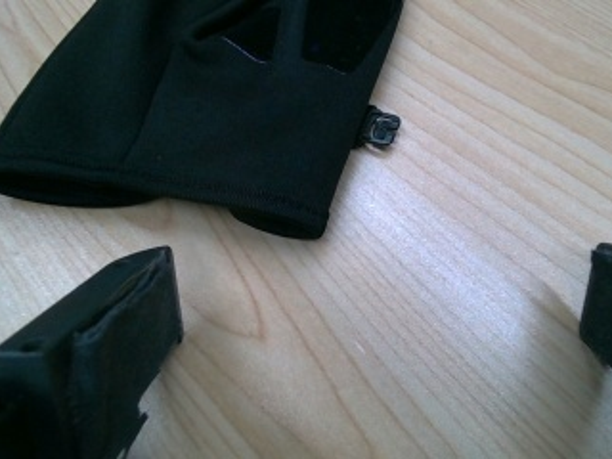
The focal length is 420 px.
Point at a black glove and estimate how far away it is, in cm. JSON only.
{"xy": [194, 100], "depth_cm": 11.9}
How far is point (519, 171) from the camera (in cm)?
11.9
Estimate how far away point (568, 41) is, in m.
0.144
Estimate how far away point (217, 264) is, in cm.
10.3
